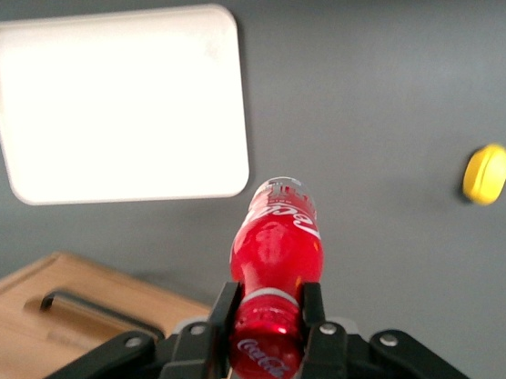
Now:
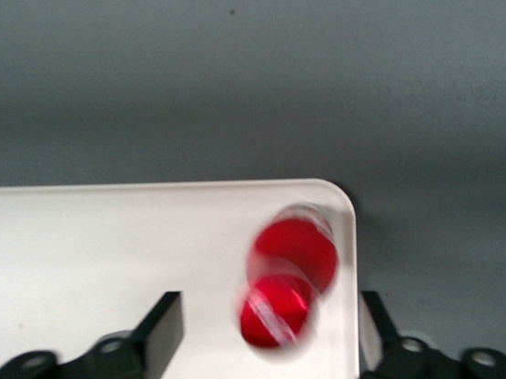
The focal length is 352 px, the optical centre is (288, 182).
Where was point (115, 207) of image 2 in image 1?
[84, 34]
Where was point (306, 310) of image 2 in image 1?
moved
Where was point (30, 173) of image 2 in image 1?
[26, 12]
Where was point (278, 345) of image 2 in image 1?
moved
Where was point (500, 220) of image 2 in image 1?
[317, 33]
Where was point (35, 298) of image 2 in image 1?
[43, 95]
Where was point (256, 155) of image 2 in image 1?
out of view
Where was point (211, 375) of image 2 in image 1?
[154, 137]
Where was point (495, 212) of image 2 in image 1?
[314, 28]
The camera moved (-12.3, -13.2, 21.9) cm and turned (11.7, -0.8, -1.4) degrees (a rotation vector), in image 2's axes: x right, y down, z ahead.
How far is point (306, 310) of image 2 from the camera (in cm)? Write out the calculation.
Match in image 1: it moved, so can't triangulate
Depth: about 12.9 cm
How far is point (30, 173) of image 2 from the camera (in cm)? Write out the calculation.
Match in image 1: (26, 12)
Lens distortion: small
With the camera's turn undone = (26, 12) rotated by (-11.7, 0.8, 1.4) degrees = (55, 89)
Disparity in y = 89 - 173 = -84 px
Pixels from centre = 89 - 182 = -93 px
Depth = (focal length * move down - pixels from centre * move ahead) / disparity = (352 * (-13.2) - (-93) * 21.9) / (-84) = (-4646.4 - (-2036.7)) / (-84) = -2609.7 / (-84) = 31.1 cm
